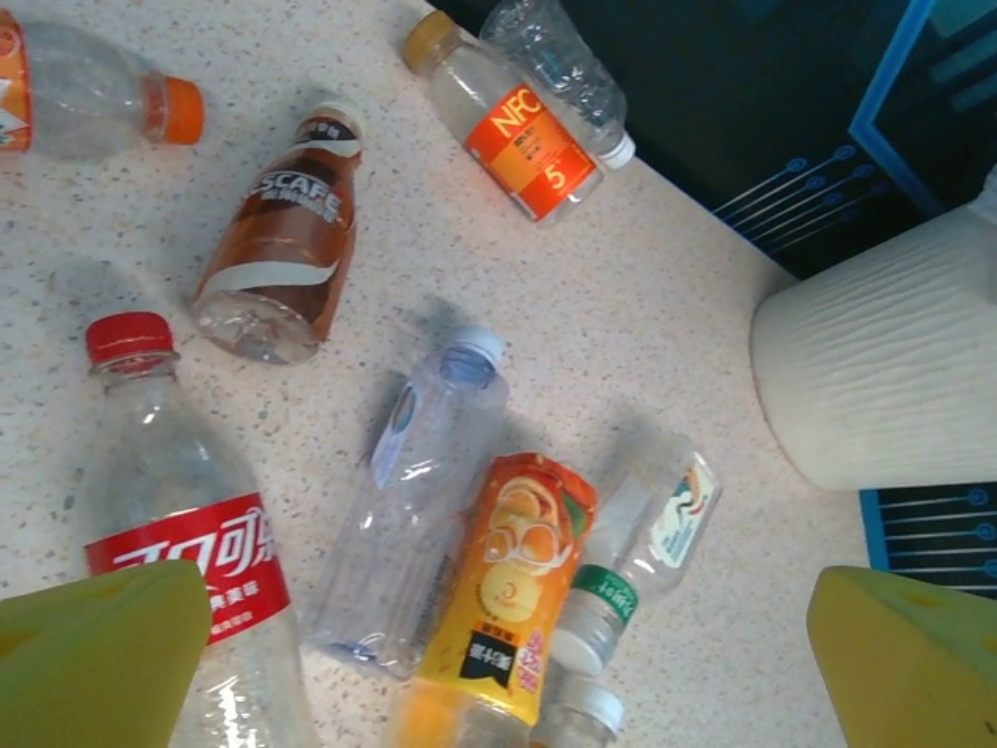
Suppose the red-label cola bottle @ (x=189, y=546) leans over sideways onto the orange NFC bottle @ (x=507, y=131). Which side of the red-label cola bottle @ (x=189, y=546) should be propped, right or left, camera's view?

right

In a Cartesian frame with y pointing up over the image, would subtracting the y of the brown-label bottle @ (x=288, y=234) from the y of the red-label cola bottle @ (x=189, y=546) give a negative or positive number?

negative

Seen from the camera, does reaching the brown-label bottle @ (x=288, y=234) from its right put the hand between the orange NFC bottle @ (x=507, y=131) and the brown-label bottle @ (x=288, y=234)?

yes

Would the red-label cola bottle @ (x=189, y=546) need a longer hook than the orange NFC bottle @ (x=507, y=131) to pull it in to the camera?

no

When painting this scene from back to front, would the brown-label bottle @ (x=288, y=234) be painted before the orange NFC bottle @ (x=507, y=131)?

no

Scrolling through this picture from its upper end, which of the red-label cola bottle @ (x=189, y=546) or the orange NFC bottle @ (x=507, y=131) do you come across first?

the orange NFC bottle

